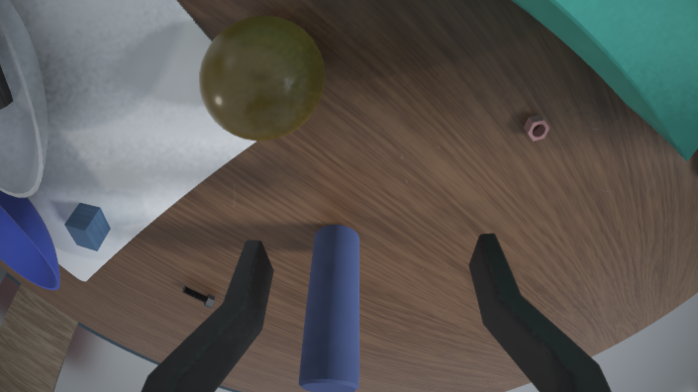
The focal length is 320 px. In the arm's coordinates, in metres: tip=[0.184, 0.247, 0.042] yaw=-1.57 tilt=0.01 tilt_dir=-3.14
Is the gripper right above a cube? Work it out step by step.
Cube: at (87, 226)
Where the gripper would land: (369, 179)
Gap right in the image ≈ -0.175 m
Gap up in the image ≈ -0.014 m
Image right, in the arm's axes = (cos(yaw), sin(yaw)) = (cos(-1.57), sin(-1.57)) = (0.001, -1.000)
Image up, in the arm's axes = (-sin(yaw), cos(yaw)) = (1.000, 0.001)
Move = gap right * image right + gap up * image up = -0.175 * (0.001, -1.000) + (-0.014) * (1.000, 0.001) = (-0.014, 0.175) m
New position = tip + move = (0.184, 0.247) + (-0.014, 0.175) = (0.170, 0.422) m
Distance to move = sqrt((-0.014)^2 + 0.175^2) = 0.176 m
Lined up (within 0.02 m)? 0.176 >= 0.02, so no
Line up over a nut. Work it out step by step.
Nut: at (538, 132)
Where the gripper would land: (369, 179)
Gap right in the image ≈ 0.077 m
Gap up in the image ≈ 0.026 m
Image right, in the arm's axes = (cos(yaw), sin(yaw)) = (cos(-1.57), sin(-1.57)) = (0.001, -1.000)
Image up, in the arm's axes = (-sin(yaw), cos(yaw)) = (1.000, 0.001)
Move = gap right * image right + gap up * image up = 0.077 * (0.001, -1.000) + 0.026 * (1.000, 0.001) = (0.026, -0.077) m
New position = tip + move = (0.184, 0.247) + (0.026, -0.077) = (0.210, 0.170) m
Distance to move = sqrt(0.026^2 + (-0.077)^2) = 0.081 m
Lined up already (within 0.02 m)? 0.081 >= 0.02, so no
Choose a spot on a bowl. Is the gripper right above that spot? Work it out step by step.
Bowl: at (10, 233)
Where the gripper would land: (369, 179)
Gap right in the image ≈ -0.348 m
Gap up in the image ≈ -0.038 m
Image right, in the arm's axes = (cos(yaw), sin(yaw)) = (cos(-1.57), sin(-1.57)) = (0.001, -1.000)
Image up, in the arm's axes = (-sin(yaw), cos(yaw)) = (1.000, 0.001)
Move = gap right * image right + gap up * image up = -0.348 * (0.001, -1.000) + (-0.038) * (1.000, 0.001) = (-0.038, 0.348) m
New position = tip + move = (0.184, 0.247) + (-0.038, 0.348) = (0.146, 0.595) m
Distance to move = sqrt((-0.038)^2 + 0.348^2) = 0.350 m
Lined up (within 0.02 m)? 0.350 >= 0.02, so no
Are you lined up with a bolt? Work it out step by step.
Bolt: at (198, 295)
Where the gripper would land: (369, 179)
Gap right in the image ≈ -0.134 m
Gap up in the image ≈ -0.106 m
Image right, in the arm's axes = (cos(yaw), sin(yaw)) = (cos(-1.57), sin(-1.57)) = (0.001, -1.000)
Image up, in the arm's axes = (-sin(yaw), cos(yaw)) = (1.000, 0.001)
Move = gap right * image right + gap up * image up = -0.134 * (0.001, -1.000) + (-0.106) * (1.000, 0.001) = (-0.106, 0.134) m
New position = tip + move = (0.184, 0.247) + (-0.106, 0.134) = (0.078, 0.381) m
Distance to move = sqrt((-0.106)^2 + 0.134^2) = 0.171 m
Lined up (within 0.02 m)? 0.171 >= 0.02, so no
